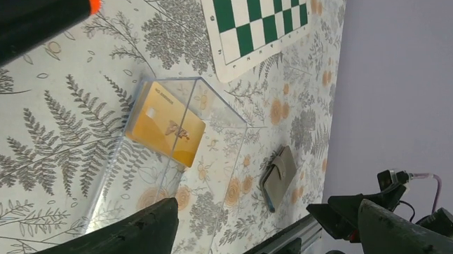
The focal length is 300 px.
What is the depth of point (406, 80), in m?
0.79
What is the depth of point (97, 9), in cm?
19.7
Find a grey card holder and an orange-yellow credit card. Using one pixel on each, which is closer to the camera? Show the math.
Grey card holder: at (277, 178), depth: about 53.1 cm
Orange-yellow credit card: at (153, 129), depth: about 27.6 cm
Depths: 27.6 < 53.1
Closer: orange-yellow credit card
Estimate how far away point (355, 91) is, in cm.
84.2
